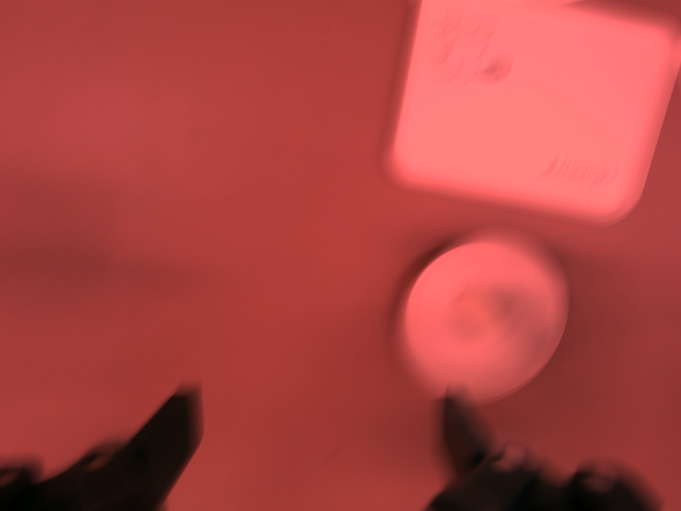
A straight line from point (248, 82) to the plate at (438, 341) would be 37.6 cm long.
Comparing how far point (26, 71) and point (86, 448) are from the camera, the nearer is point (26, 71).
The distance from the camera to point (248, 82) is 45.2 cm.
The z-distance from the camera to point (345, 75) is 45.8 cm.
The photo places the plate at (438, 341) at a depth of 51.3 cm.
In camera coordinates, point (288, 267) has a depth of 49.1 cm.
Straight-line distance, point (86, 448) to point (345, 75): 55.2 cm.
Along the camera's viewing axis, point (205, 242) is 47.9 cm out.
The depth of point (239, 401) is 51.6 cm.
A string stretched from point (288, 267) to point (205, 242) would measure 10.0 cm.
